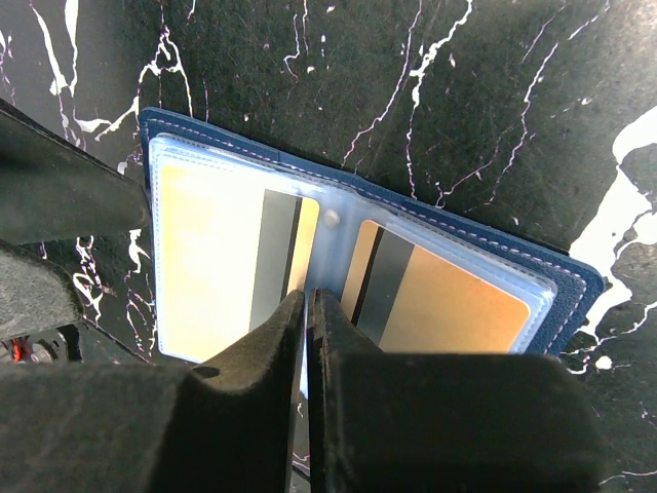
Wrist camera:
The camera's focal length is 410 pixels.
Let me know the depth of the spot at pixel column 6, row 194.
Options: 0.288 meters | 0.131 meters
0.131 meters
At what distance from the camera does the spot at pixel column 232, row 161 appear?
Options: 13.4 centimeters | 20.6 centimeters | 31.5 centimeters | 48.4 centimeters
13.4 centimeters
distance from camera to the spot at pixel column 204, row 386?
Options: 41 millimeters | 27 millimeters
41 millimeters
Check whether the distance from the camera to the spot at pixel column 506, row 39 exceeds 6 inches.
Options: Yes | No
No
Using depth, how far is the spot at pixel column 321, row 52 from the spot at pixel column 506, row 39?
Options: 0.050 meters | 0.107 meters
0.050 meters
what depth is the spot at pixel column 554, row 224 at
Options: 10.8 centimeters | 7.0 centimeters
10.8 centimeters
